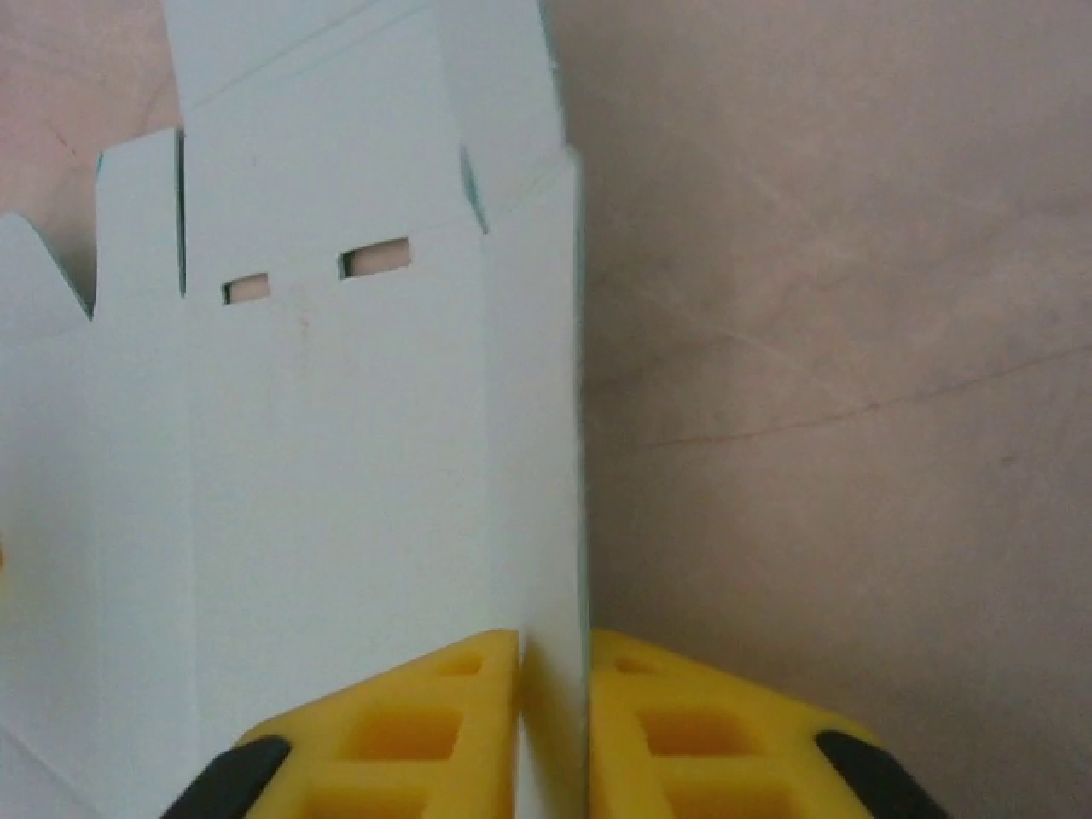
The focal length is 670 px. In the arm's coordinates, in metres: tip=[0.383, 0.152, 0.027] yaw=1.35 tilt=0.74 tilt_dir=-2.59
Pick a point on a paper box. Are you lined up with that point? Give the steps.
Paper box: at (538, 427)
Spot straight below the gripper: (548, 664)
Offset right in the image: about -0.005 m
Offset up in the image: about 0.034 m
Image right, in the arm's axes = (cos(yaw), sin(yaw)) = (cos(1.35), sin(1.35)) = (0.219, 0.976)
Image up, in the arm's axes = (-sin(yaw), cos(yaw)) = (-0.976, 0.219)
Move = offset right * image right + offset up * image up = -0.005 * (0.219, 0.976) + 0.034 * (-0.976, 0.219) = (-0.034, 0.003) m
Goal = tip + move = (0.383, 0.152) + (-0.034, 0.003) = (0.349, 0.155) m
Length of the move = sqrt((-0.034)^2 + 0.003^2) = 0.034 m
Lined up (within 0.02 m)? 0.034 >= 0.02, so no
